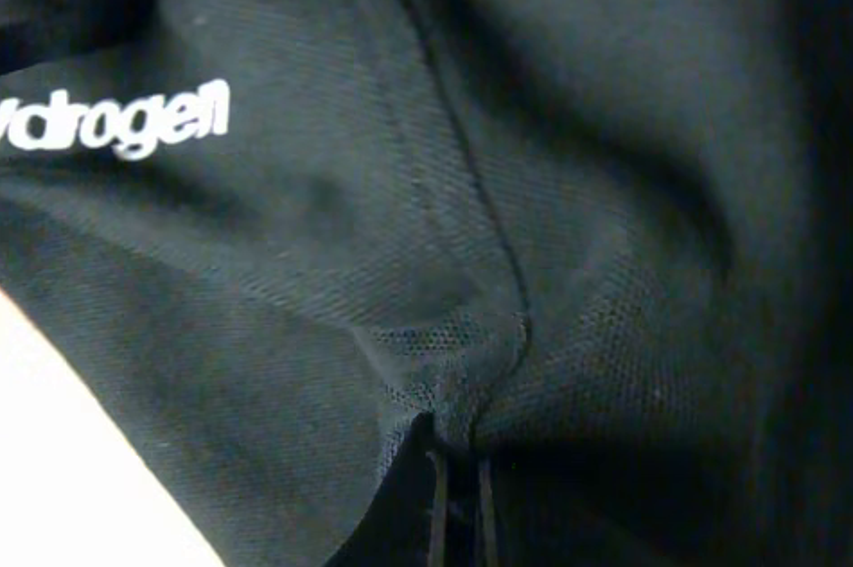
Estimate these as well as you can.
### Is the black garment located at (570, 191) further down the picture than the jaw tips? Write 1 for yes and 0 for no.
0

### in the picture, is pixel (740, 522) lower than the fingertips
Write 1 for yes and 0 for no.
1

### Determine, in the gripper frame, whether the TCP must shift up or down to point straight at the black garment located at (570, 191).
up

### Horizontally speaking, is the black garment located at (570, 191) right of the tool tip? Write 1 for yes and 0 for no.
1

